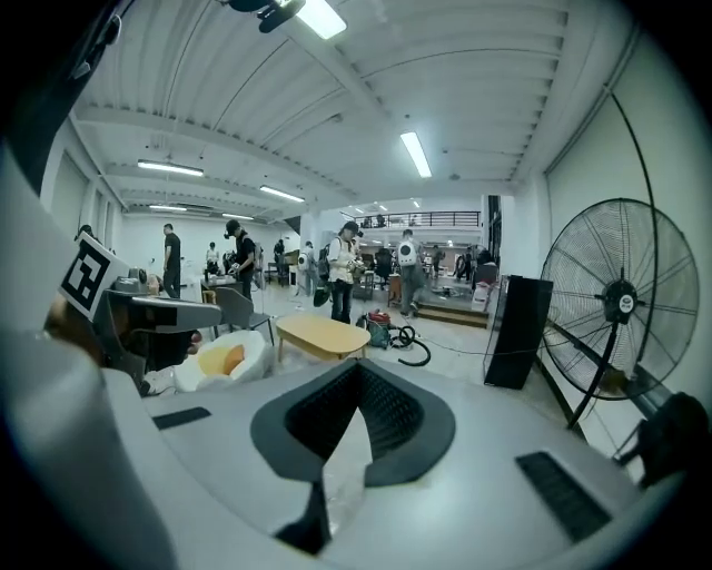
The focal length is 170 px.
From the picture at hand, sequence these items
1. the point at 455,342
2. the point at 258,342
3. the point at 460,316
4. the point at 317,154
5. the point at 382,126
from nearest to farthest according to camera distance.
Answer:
the point at 258,342
the point at 382,126
the point at 455,342
the point at 317,154
the point at 460,316

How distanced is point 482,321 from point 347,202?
14.463 feet

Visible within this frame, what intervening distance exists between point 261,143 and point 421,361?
3798 mm

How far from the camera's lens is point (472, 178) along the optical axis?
8.996ft

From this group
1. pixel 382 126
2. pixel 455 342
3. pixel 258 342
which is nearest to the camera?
pixel 258 342

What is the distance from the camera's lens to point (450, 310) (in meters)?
3.150

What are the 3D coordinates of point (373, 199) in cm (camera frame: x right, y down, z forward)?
(33.9, -210.4, 421.9)

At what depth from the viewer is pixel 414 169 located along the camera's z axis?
283.1 cm

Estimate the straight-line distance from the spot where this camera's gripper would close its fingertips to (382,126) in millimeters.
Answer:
2663

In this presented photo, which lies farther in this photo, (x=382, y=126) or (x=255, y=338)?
(x=382, y=126)

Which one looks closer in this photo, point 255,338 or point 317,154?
point 255,338

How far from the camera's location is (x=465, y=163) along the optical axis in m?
2.289

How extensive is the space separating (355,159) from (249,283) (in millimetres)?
2778

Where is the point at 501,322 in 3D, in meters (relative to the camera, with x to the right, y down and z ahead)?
(1.245, 0.383, 1.212)

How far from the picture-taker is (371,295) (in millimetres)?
4476

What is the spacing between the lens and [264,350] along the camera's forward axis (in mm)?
1202

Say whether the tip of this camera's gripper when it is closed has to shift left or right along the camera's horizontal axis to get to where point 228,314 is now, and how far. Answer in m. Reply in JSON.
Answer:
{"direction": "left", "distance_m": 1.394}

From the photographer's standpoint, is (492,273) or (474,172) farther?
(492,273)

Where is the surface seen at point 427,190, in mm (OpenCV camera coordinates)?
(1532, -2009, 3435)

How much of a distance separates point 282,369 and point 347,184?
12.875 feet

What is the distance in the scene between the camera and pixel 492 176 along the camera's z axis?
2.468 m

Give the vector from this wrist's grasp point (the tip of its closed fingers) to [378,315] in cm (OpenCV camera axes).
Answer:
(24.2, 41.5, 201.1)

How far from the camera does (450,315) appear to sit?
3.049m

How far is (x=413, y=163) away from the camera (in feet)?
8.553

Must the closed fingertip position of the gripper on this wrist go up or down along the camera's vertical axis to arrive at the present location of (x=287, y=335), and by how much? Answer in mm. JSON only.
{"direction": "down", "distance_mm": 472}

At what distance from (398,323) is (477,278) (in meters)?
2.128

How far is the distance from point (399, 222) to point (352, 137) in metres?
3.748
